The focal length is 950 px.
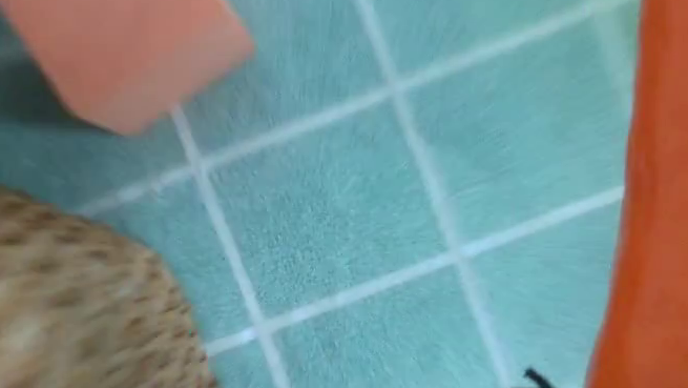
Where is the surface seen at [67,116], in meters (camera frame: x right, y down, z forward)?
(-0.066, -0.018, 0.227)

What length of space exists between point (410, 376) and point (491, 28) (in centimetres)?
8.4

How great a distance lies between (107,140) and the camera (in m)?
0.227

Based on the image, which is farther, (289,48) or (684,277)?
(289,48)

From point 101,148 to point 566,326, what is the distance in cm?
11.8

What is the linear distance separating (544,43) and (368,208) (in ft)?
0.185

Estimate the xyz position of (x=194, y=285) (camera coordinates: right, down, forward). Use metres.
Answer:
(-0.036, 0.022, 0.226)

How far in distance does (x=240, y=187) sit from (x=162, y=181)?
1.9 cm

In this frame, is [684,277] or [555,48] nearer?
[684,277]

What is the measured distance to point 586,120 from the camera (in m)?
0.221

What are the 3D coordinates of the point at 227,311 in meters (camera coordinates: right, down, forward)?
(-0.028, 0.028, 0.226)

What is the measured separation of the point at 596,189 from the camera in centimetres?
22.0

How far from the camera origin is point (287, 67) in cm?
22.6

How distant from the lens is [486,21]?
224mm

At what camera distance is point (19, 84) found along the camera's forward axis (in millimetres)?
228

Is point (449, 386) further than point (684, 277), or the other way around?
point (449, 386)

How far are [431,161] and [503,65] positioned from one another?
0.092 ft

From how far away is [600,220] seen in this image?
220mm

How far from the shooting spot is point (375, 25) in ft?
0.740

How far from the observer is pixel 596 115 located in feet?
0.722

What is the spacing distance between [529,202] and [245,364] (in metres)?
0.078
